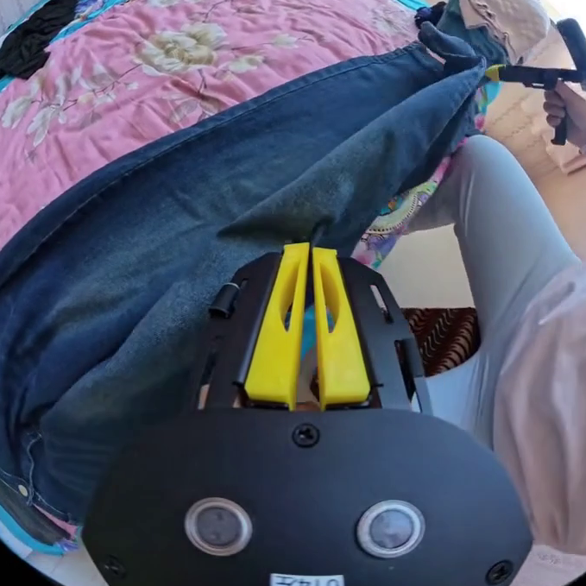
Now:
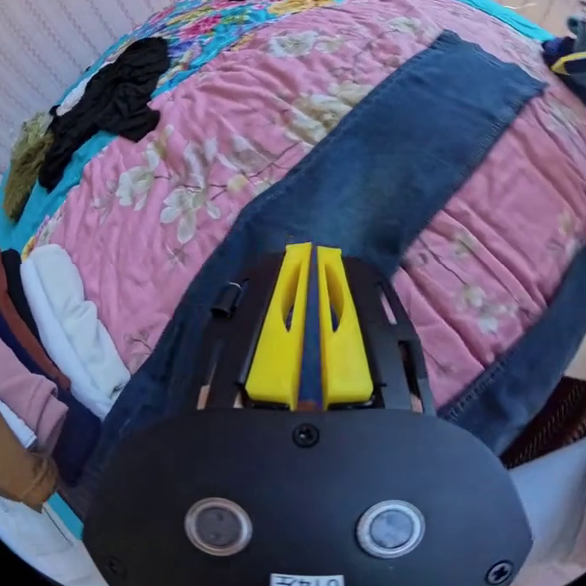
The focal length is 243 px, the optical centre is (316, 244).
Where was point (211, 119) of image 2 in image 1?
[82, 53]
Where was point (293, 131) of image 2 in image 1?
[140, 57]
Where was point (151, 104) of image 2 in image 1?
[46, 48]
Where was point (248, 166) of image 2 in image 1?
[98, 85]
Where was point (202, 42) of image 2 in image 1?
out of view
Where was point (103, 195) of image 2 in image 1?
out of view
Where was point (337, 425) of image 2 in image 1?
on the gripper
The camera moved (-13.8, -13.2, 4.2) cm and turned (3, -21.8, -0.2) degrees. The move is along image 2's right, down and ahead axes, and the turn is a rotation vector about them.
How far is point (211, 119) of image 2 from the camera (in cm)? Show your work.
Same point in image 1: (82, 53)
Lens distortion: too large to triangulate
Depth by eye ≈ 35.0 cm
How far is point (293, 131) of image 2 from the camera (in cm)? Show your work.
Same point in image 1: (140, 57)
Lens distortion: too large to triangulate
Depth by eye ≈ 32.8 cm
